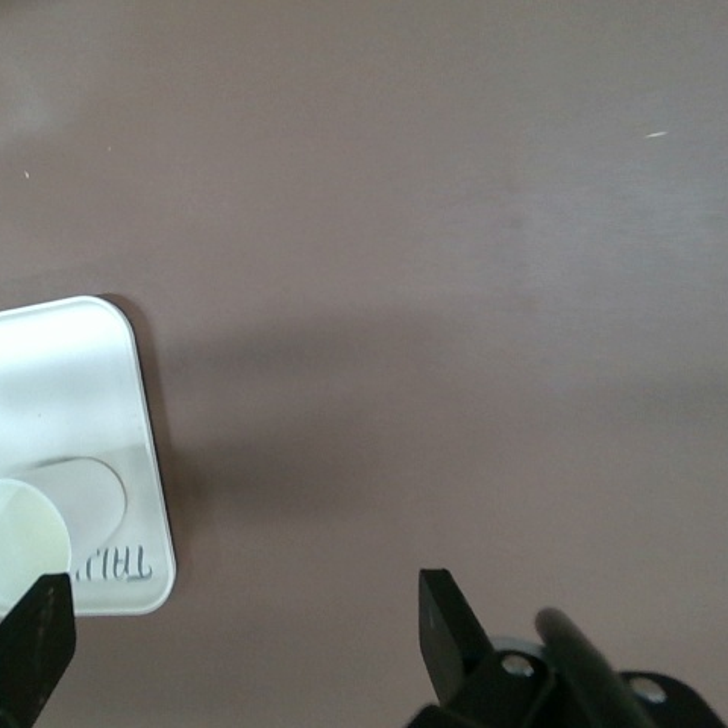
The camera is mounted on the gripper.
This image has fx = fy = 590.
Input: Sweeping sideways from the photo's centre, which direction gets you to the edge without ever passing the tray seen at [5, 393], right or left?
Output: right
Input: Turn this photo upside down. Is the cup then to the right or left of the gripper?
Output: right
